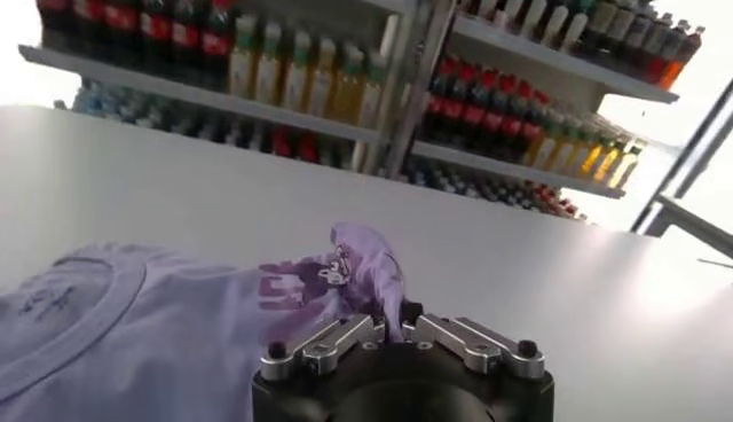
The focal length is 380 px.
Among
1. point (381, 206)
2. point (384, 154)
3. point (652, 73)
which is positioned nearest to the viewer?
point (381, 206)

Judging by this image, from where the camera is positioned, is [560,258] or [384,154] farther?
[384,154]

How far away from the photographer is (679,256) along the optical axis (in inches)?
29.14

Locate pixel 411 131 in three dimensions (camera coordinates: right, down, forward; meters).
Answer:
(0.124, -0.236, 1.039)

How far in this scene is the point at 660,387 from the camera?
1.237 feet

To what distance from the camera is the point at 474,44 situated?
1.374 meters

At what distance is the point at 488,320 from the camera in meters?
0.384

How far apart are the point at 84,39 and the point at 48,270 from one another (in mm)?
928

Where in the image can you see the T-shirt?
(160, 337)

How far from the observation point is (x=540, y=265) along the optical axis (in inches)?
20.72

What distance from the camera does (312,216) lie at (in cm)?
45.5

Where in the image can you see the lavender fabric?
(380, 275)

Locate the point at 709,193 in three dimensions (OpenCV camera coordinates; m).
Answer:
(2.252, -0.157, 2.459)

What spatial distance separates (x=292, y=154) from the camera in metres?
1.182

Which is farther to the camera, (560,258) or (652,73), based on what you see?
(652,73)

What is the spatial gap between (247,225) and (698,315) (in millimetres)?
632

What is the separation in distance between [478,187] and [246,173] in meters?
1.121

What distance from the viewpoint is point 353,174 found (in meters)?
0.590

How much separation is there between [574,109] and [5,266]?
1642mm
